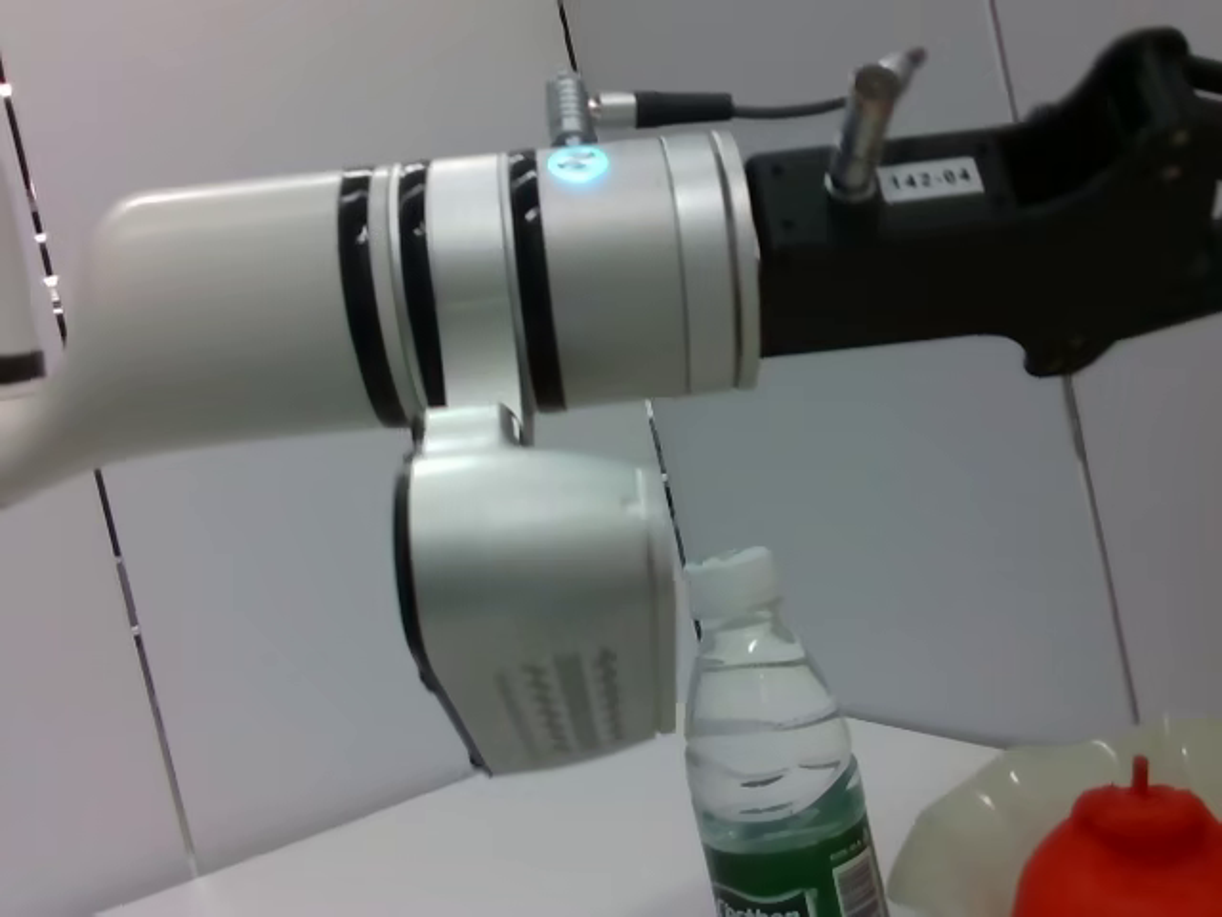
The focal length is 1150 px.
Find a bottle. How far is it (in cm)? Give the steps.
Pixel: (774, 765)
Edges: (685, 758), (846, 726)
Size in the image = sqrt((846 - 685)^2 + (758 - 726)^2) = 164 px
Real size: about 5.7 cm
Depth = focal length * real size / size in the image = 1150 * 5.7 / 164 = 40.0 cm
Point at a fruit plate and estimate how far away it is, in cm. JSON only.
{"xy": [976, 841], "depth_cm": 45.2}
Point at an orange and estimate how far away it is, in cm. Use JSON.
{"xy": [1127, 862], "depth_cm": 38.5}
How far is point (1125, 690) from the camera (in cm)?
59.2
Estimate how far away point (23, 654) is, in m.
0.732
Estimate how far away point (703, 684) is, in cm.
40.5
